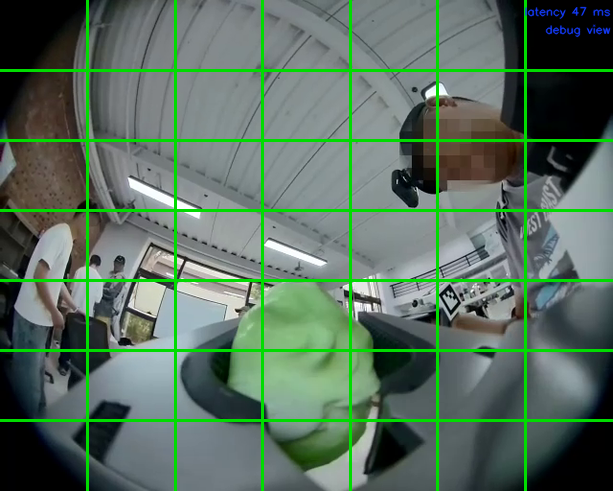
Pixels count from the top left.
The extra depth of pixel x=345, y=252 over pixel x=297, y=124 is 1.7 meters.
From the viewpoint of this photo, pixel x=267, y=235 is 2.6 meters away.
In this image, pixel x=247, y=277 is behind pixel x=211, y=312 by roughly 1.4 meters.
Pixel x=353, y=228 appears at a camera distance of 2.4 meters.
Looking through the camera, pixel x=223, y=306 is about 2.4 meters away.
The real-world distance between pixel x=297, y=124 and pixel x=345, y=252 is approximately 2.3 meters.
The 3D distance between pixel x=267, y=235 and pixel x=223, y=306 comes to 1.6 meters.
